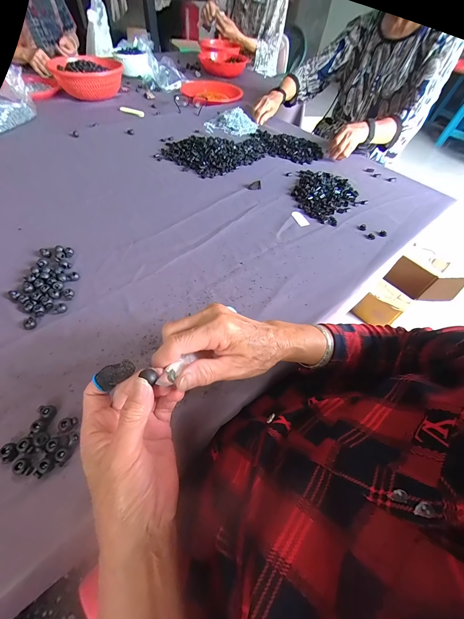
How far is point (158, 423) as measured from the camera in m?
0.239

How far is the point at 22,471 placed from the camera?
276mm

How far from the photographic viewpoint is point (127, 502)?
0.578 feet

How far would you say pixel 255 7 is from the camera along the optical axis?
1.270 m

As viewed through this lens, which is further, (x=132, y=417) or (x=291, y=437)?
(x=291, y=437)

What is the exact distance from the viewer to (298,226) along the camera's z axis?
58.4 cm

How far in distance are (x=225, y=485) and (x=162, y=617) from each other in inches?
4.24

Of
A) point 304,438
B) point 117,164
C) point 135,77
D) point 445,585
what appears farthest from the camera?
point 135,77

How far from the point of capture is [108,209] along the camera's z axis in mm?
762

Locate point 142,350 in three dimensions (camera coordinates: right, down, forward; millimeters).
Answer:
(-130, 59, 377)

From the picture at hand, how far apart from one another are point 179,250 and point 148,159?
397 millimetres

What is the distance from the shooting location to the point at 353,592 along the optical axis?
13.2 cm

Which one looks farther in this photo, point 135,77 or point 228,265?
point 135,77

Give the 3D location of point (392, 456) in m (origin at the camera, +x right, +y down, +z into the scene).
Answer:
(0.113, 0.103, 0.182)

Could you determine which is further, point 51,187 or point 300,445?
point 51,187

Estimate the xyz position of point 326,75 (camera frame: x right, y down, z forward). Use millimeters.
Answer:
(369, -913, 1010)

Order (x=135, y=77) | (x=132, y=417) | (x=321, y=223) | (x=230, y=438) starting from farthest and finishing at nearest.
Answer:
(x=135, y=77), (x=321, y=223), (x=230, y=438), (x=132, y=417)

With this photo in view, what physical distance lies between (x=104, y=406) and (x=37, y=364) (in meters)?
0.198

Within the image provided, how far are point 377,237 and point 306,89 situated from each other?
0.855 metres

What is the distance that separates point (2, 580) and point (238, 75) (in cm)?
183.2

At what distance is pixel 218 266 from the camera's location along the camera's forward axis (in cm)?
49.3

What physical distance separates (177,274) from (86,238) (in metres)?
0.513

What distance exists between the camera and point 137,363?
366mm
